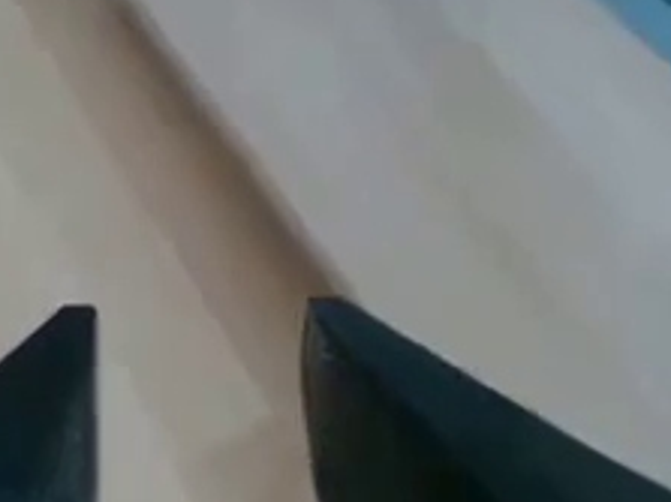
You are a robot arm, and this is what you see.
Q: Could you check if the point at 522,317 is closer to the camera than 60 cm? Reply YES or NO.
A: YES.
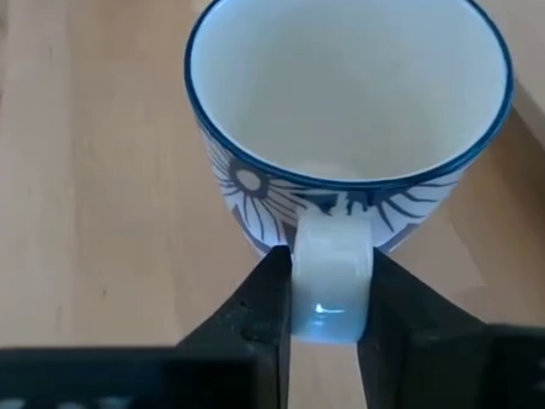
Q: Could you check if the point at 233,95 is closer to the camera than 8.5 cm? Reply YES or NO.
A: NO.
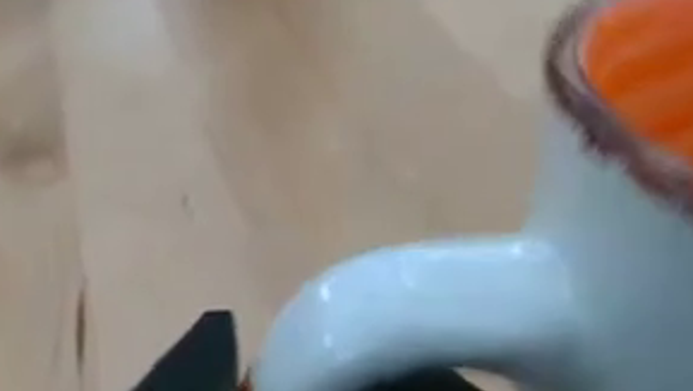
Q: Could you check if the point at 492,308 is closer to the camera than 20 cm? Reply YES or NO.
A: YES.
